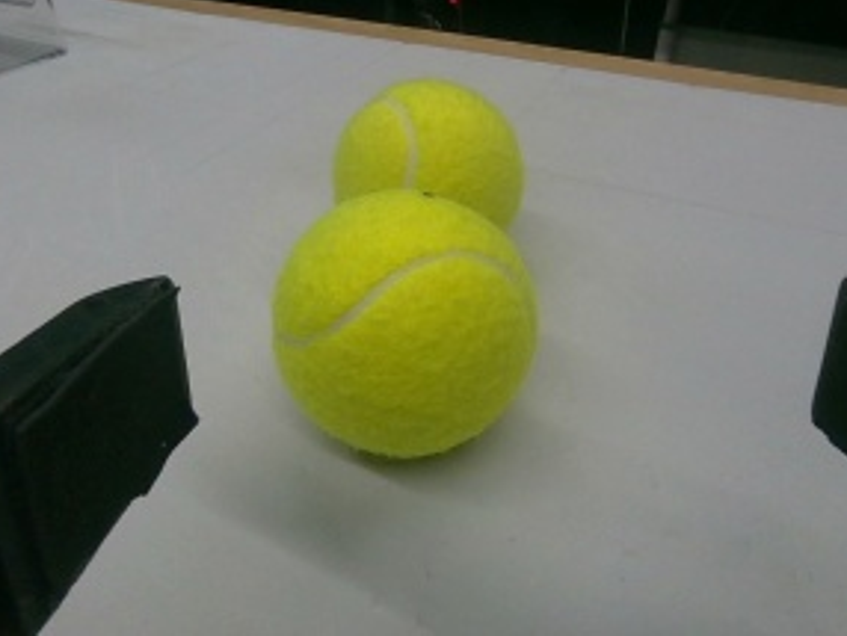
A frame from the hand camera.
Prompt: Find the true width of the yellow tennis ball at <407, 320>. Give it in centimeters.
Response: about 5.9 centimeters

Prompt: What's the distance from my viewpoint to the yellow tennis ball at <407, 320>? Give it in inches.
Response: about 5.2 inches

